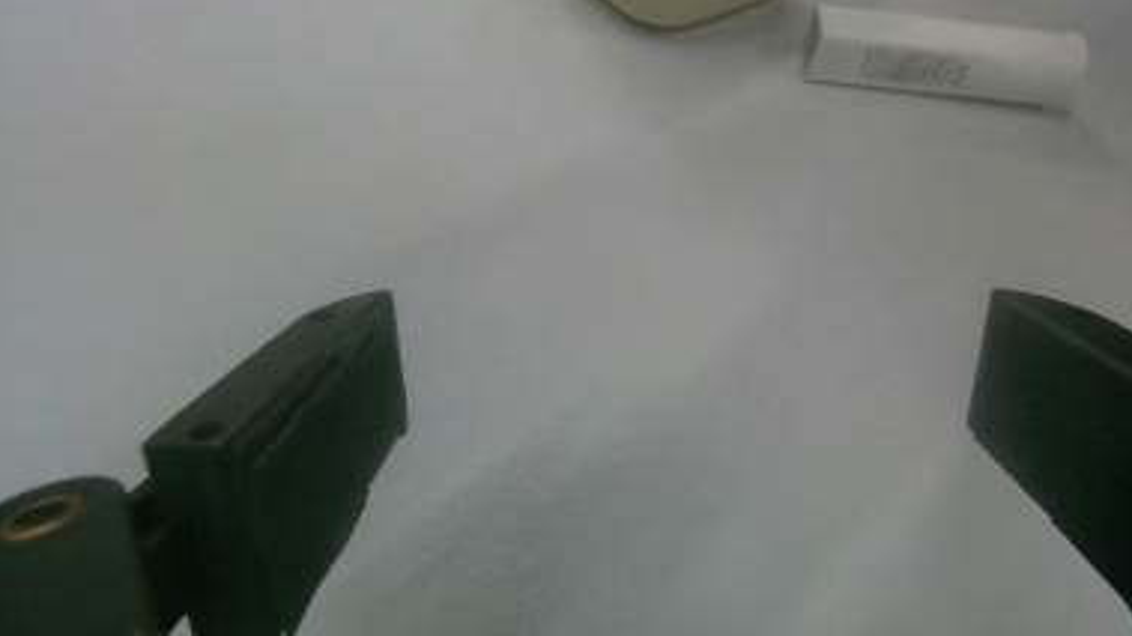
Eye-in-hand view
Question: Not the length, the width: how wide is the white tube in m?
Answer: 0.023 m.

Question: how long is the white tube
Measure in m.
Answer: 0.091 m.

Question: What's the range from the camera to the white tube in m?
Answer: 0.212 m.

